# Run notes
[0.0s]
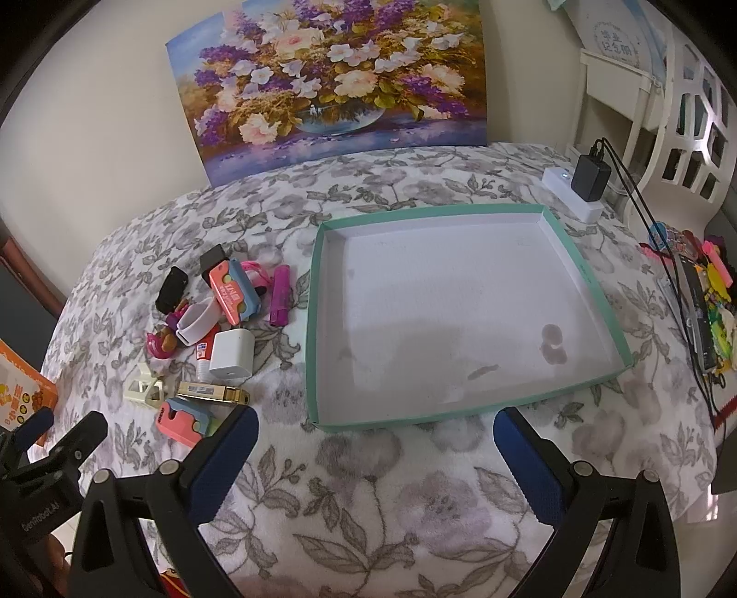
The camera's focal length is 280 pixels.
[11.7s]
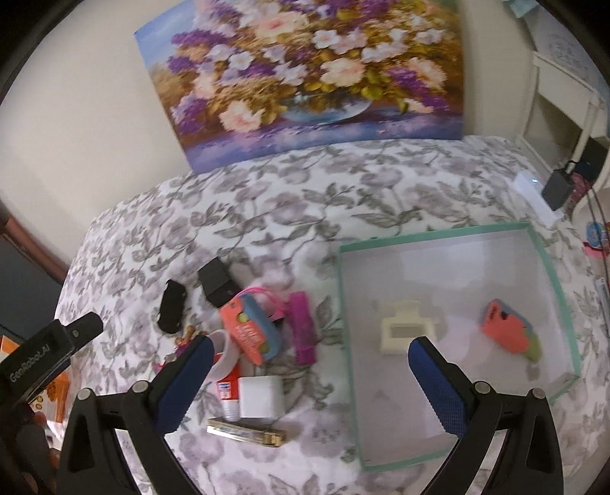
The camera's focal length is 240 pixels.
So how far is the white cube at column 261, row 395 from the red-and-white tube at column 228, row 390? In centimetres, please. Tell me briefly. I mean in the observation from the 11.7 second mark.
4.0 cm

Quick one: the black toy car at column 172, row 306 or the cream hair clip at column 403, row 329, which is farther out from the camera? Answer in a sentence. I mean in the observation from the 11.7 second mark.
The black toy car is deeper.

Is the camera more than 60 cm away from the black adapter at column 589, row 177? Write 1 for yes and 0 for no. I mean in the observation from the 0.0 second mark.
0

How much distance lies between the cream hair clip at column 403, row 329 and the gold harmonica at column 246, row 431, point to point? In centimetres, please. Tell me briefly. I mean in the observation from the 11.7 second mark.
Roughly 18.1 cm.

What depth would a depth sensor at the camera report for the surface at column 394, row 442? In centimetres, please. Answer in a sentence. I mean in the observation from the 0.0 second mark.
The surface at column 394, row 442 sits about 21.0 cm away.

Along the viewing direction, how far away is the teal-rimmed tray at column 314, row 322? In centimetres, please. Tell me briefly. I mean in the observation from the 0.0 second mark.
25.1 cm.

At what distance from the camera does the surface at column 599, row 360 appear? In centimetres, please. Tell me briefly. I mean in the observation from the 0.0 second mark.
Depth: 21.4 cm.

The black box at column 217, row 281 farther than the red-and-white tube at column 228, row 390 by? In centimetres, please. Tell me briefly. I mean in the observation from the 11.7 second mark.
Roughly 5.7 cm farther from the camera.

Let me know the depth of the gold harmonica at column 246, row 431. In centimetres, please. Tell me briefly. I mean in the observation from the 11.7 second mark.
Looks like 18.2 cm.

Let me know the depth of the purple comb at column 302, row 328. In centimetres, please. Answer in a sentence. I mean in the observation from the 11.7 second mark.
Its depth is about 23.9 cm.

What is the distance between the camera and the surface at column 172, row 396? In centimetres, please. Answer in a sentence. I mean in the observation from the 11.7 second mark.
The depth is 6.4 cm.

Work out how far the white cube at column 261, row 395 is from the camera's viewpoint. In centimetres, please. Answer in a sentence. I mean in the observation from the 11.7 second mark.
It's roughly 19.4 cm from the lens.

